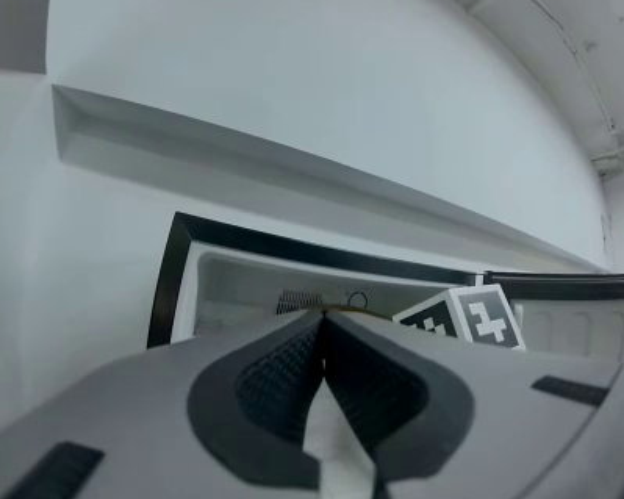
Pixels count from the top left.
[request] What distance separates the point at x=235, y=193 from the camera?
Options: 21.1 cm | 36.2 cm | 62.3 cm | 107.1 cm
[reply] 62.3 cm
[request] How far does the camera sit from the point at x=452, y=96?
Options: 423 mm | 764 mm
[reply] 764 mm
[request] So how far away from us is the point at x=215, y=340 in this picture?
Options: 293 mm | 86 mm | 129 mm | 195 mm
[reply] 86 mm
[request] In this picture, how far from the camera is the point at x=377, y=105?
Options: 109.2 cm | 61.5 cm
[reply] 61.5 cm
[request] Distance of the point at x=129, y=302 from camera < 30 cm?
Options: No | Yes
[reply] No
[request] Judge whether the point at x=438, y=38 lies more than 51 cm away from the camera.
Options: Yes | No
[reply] Yes
